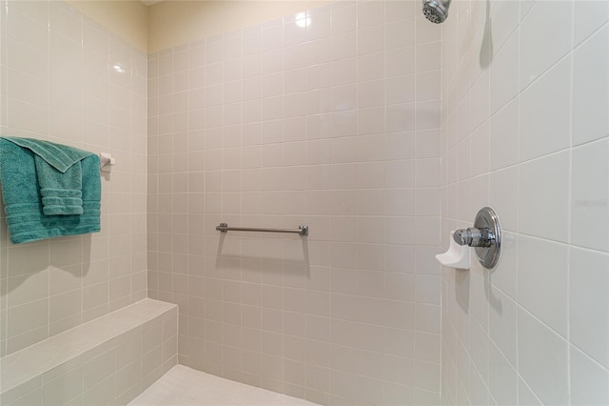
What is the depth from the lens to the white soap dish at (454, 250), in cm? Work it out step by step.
Opposite edges: (453, 230), (453, 268)
Real span across the line of sight ≈ 11.8 cm
Span in pixels = 268 - 230 = 38 px
Focal length ≈ 230 px
Depth = focal length × real span / span in pixels = 230 × 11.8 / 38 = 71.4 cm
